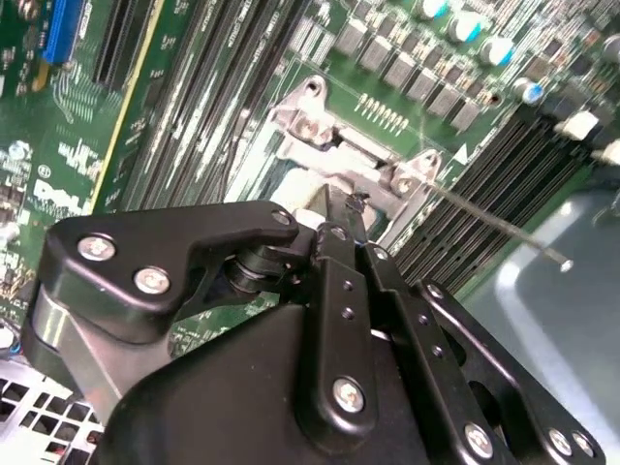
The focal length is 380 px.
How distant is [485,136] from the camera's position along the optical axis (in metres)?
0.15

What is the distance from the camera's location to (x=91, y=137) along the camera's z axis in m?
0.15

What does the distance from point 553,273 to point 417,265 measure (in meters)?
0.06

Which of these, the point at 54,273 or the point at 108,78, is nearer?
the point at 54,273

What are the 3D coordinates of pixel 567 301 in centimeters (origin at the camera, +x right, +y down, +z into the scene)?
(10.3, 2.8, 15.1)

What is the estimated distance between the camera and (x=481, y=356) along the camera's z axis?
0.331 ft

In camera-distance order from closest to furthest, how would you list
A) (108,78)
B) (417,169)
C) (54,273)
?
(54,273) < (108,78) < (417,169)

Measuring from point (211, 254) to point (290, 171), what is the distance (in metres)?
0.07

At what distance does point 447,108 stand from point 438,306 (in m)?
0.07

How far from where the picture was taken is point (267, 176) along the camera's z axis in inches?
6.29

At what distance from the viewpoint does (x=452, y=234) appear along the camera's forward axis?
6.83 inches

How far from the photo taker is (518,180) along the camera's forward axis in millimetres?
159

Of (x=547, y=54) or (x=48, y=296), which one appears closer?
(x=48, y=296)

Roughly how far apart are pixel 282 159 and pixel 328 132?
21mm

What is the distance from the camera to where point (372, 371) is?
0.07m

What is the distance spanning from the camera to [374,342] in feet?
0.30

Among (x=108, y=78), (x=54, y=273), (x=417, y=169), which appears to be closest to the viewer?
(x=54, y=273)

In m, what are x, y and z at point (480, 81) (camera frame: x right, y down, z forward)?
(0.064, -0.055, 0.142)

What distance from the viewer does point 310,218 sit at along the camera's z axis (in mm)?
135

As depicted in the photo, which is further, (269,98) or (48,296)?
(269,98)

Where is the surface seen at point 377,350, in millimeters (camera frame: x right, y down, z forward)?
(16, 28, 88)

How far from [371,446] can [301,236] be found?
68 millimetres

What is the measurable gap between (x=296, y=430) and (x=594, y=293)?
0.14 metres
